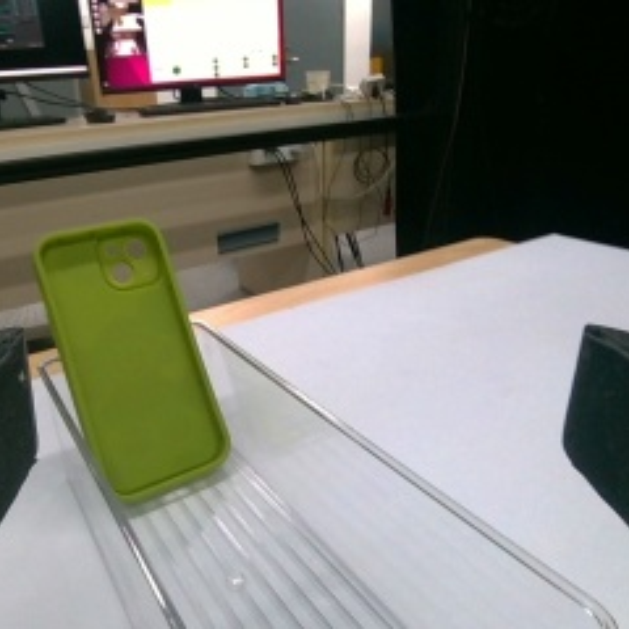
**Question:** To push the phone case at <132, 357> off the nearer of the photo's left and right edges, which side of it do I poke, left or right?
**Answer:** right

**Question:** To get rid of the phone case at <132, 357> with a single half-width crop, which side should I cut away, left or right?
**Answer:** left

